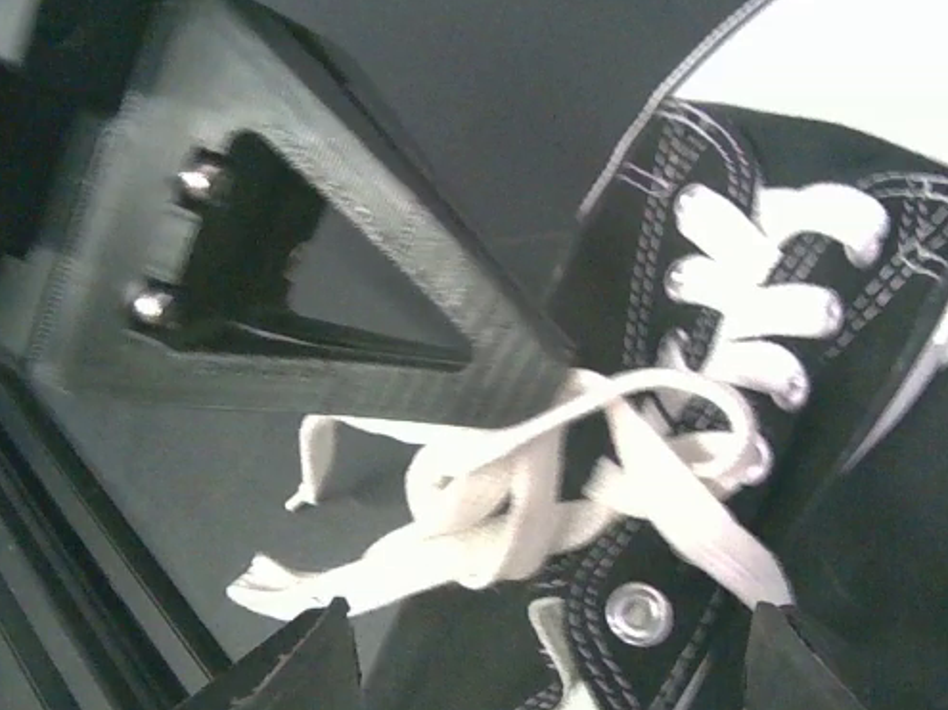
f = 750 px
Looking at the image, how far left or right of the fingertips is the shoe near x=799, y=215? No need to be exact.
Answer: Should be 5 cm right.
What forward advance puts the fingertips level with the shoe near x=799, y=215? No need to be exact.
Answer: Estimated 7 cm.
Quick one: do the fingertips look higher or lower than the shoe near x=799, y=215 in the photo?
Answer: In the photo, the fingertips appear lower than the shoe near x=799, y=215.
